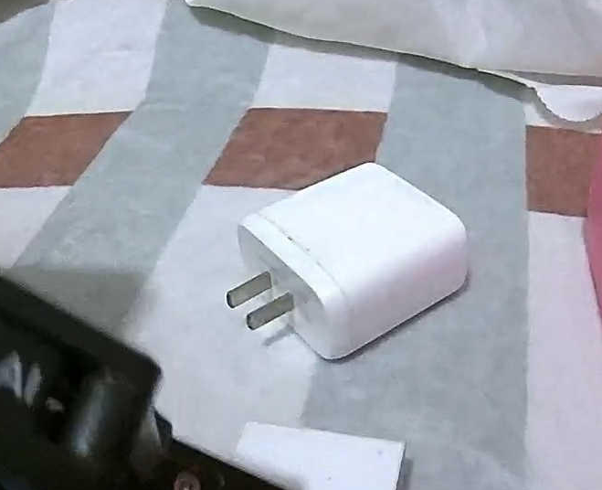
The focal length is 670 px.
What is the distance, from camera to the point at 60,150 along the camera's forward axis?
0.33m

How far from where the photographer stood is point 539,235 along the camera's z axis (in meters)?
0.25

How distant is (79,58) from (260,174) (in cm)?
16.1

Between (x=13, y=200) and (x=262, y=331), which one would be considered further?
(x=13, y=200)

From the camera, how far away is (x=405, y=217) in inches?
8.35

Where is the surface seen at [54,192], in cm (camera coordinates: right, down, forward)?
(-11.3, -2.7, 30.1)

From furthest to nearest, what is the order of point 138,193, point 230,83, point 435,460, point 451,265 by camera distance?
point 230,83
point 138,193
point 451,265
point 435,460

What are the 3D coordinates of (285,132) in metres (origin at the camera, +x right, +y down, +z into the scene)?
(-0.007, -0.053, 0.315)

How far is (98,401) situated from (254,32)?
31.9cm

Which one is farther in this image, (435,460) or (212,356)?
(212,356)

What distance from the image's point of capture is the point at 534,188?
0.27 m

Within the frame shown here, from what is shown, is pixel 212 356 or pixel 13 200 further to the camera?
pixel 13 200

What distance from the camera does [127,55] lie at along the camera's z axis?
0.37 meters

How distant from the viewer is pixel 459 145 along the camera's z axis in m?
0.29

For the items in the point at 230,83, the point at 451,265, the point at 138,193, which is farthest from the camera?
the point at 230,83

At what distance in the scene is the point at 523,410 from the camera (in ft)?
0.61

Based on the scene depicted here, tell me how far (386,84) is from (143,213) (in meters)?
0.14

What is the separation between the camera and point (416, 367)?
0.20m

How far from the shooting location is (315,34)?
0.35 meters

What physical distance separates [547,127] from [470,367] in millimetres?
152

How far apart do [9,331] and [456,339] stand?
16.3 centimetres

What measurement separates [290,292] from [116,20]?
245 mm

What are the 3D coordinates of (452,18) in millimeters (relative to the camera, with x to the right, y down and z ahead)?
(72, -112, 314)
